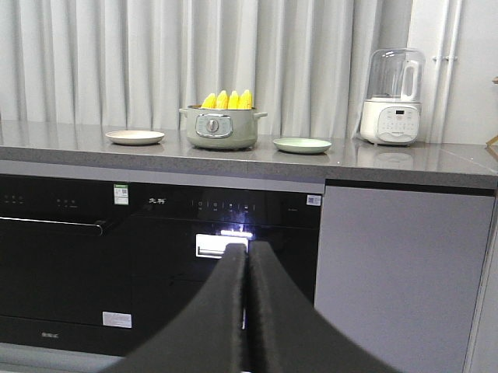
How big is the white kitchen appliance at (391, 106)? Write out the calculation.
Actual size ≈ 35.1 cm
Edge pixels: (388, 143), (397, 49)
Size in the image = √((397 − 388)² + (143 − 49)²) = 94 px
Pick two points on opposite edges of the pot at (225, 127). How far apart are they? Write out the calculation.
Actual size ≈ 24.4 cm
Edge pixels: (187, 126), (257, 129)
Size in the image = √((257 − 187)² + (129 − 126)²) = 70 px
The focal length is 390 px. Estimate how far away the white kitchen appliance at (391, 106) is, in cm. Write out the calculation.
Distance from the camera = focal length × actual size ÷ size in the image = 390 × 35.1 ÷ 94 = 145.6 cm
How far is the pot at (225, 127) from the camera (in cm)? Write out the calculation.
Distance from the camera = focal length × actual size ÷ size in the image = 390 × 24.4 ÷ 70 = 135.9 cm
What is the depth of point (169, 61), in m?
1.696
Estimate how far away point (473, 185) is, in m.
1.051
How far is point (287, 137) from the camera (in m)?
1.533
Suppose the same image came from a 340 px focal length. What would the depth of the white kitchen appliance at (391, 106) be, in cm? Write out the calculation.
Distance from the camera = focal length × actual size ÷ size in the image = 340 × 35.1 ÷ 94 = 127.0 cm
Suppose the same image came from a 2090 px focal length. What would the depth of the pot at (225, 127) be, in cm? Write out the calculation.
Distance from the camera = focal length × actual size ÷ size in the image = 2090 × 24.4 ÷ 70 = 728.5 cm
